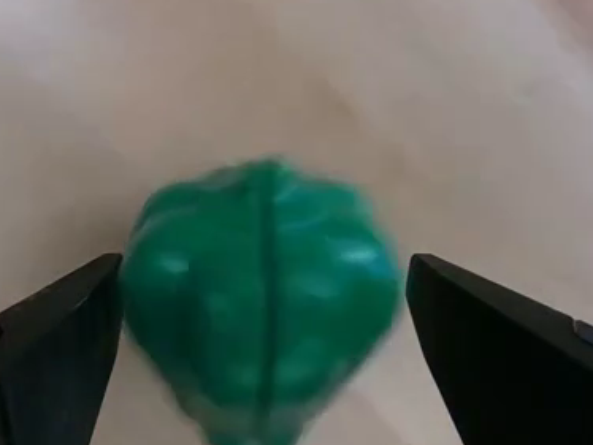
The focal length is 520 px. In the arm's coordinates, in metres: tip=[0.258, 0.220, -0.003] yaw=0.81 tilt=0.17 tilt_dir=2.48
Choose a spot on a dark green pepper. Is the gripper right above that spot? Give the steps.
Dark green pepper: pixel (259, 296)
Spot straight below the gripper: (277, 280)
Error right in the picture ≈ -0.005 m
Error up in the picture ≈ 0.007 m (measured in the arm's xy plane; from this camera angle, the point appears below the landing spot)
Picture right, in the arm's axes = (cos(yaw), sin(yaw)) = (cos(0.81), sin(0.81)) = (0.689, 0.724)
Picture up, in the arm's axes = (-sin(yaw), cos(yaw)) = (-0.724, 0.689)
Move = error right × picture right + error up × picture up = -0.005 × (0.689, 0.724) + 0.007 × (-0.724, 0.689) = (-0.009, 0.001) m
New position = tip + move = (0.258, 0.220) + (-0.009, 0.001) = (0.249, 0.221) m
Length of the move = √((-0.009)² + 0.001²) = 0.009 m
Lined up (within 0.02 m)? 0.009 < 0.02, so yes
